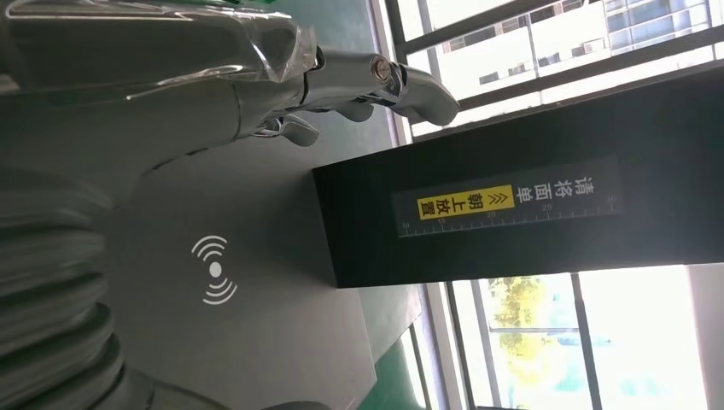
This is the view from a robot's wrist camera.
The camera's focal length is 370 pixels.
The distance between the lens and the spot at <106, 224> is 0.223 metres.
